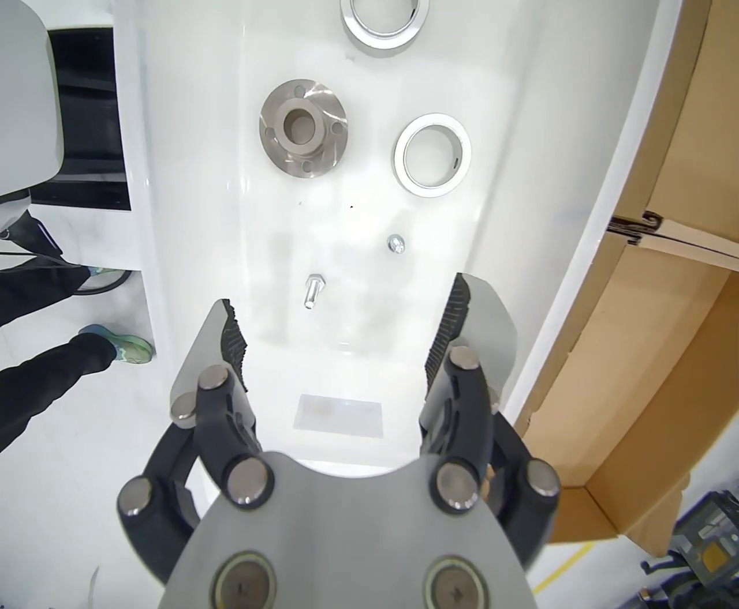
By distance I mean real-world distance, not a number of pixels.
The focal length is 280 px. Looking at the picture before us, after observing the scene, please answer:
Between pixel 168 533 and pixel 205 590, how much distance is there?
0.025 m

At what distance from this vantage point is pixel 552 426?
0.942 ft

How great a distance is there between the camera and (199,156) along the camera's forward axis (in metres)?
0.188

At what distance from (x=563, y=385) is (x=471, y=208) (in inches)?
8.15

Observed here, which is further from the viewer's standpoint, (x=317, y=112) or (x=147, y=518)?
(x=317, y=112)

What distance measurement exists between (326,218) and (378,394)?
176 mm

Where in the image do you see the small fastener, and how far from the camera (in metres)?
(396, 243), 0.205 metres

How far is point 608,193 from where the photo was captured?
0.109 m

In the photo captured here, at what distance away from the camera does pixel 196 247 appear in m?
0.214

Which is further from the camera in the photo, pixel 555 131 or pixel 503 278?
pixel 503 278

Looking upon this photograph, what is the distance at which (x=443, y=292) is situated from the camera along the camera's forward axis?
22.7cm

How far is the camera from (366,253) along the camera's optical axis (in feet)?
0.702

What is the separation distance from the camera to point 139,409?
1235 mm

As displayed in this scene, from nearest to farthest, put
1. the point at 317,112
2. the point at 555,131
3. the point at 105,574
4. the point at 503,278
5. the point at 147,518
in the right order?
the point at 147,518 → the point at 317,112 → the point at 555,131 → the point at 503,278 → the point at 105,574

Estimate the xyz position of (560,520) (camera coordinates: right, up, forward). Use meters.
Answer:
(0.235, -0.259, 0.295)

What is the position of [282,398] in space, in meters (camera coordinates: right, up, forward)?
(-0.075, -0.103, 0.278)

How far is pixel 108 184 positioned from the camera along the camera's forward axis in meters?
0.560

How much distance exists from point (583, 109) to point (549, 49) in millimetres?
45
